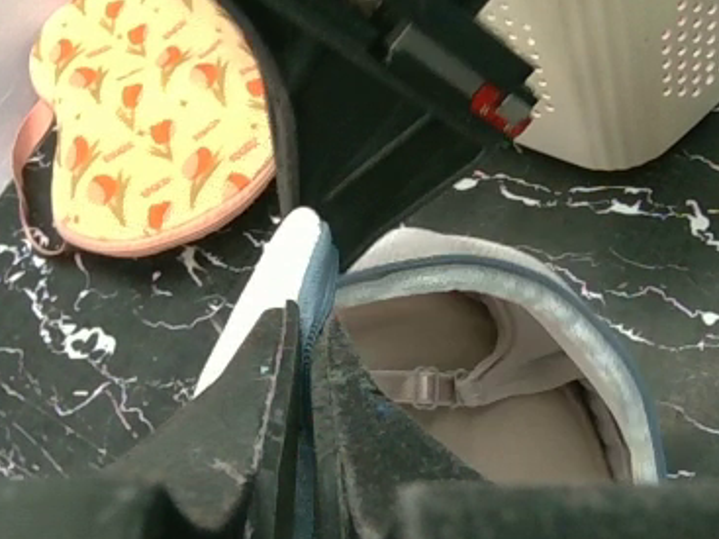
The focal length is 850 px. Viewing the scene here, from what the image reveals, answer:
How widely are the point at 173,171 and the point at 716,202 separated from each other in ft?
1.082

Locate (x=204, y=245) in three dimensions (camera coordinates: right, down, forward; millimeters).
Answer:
(-105, -16, 567)

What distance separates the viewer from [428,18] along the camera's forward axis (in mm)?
210

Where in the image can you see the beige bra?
(480, 392)

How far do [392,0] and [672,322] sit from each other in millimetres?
288

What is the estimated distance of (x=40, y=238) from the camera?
62.5 cm

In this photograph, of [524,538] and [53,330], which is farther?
[53,330]

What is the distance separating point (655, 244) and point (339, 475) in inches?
16.20

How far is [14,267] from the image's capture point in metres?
0.620

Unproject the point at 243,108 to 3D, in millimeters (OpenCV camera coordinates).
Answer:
(-79, -109, 568)

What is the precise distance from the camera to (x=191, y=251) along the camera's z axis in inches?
22.37

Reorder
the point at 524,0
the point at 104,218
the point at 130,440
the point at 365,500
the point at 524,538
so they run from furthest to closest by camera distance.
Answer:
the point at 104,218 → the point at 130,440 → the point at 524,0 → the point at 365,500 → the point at 524,538

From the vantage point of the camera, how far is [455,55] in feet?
0.715

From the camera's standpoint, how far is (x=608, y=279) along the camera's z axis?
45.8cm

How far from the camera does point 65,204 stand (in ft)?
1.865

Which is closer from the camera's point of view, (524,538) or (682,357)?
(524,538)

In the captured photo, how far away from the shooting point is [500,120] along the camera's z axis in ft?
0.761

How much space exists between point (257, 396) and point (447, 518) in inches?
2.84
